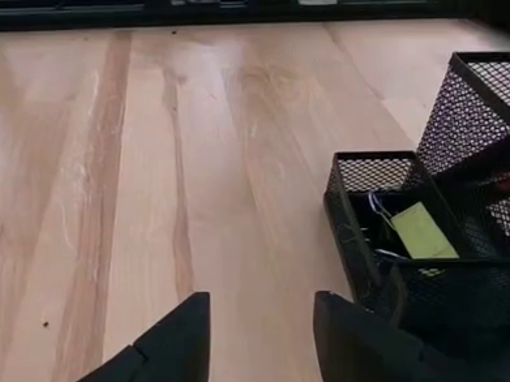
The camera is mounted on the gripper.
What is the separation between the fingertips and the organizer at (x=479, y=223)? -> roughly 18.0 centimetres
